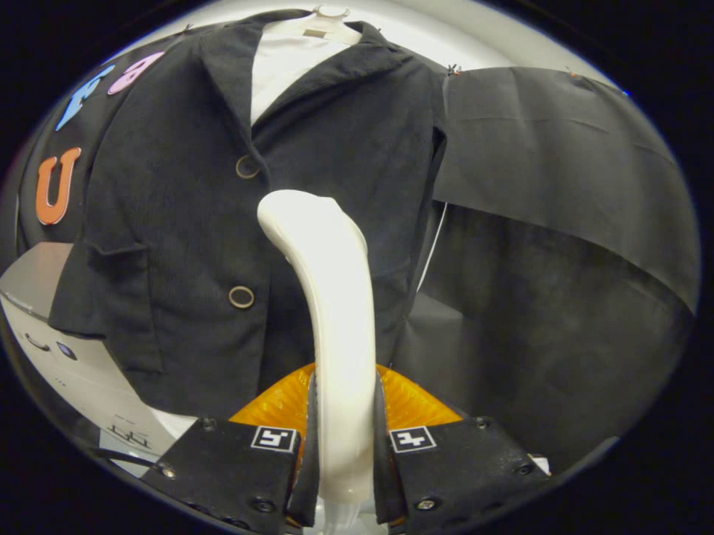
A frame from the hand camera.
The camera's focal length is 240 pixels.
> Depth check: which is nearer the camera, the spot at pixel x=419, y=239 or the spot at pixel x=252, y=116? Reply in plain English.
The spot at pixel x=252, y=116 is closest.
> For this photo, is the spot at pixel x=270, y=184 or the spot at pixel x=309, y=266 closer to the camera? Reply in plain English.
I'd say the spot at pixel x=309, y=266.
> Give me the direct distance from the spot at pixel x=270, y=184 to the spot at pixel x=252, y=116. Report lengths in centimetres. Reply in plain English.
Just about 7.7 centimeters.
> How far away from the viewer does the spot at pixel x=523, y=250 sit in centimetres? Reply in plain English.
Approximately 53.6 centimeters.
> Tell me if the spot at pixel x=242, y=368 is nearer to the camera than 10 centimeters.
No
